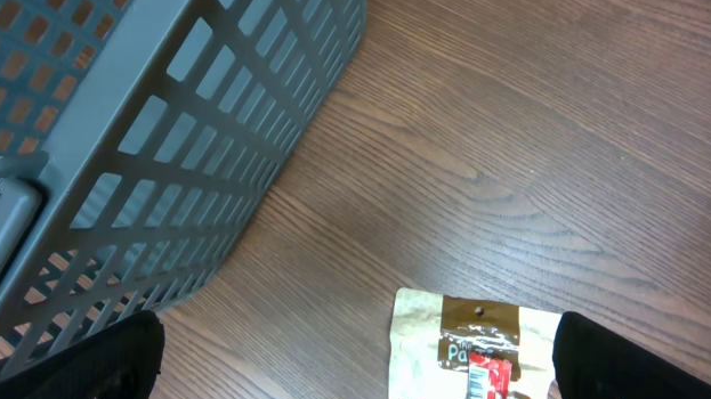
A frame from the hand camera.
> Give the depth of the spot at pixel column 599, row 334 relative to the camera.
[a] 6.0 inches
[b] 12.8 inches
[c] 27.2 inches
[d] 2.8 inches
[d]
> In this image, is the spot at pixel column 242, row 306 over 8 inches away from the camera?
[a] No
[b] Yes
[b]
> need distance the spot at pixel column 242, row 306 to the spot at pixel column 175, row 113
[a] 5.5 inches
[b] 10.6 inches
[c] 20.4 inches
[b]
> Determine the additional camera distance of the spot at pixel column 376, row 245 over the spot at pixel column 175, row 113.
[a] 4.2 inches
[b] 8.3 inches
[b]
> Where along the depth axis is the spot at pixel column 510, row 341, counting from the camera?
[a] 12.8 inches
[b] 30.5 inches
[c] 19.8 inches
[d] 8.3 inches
[a]
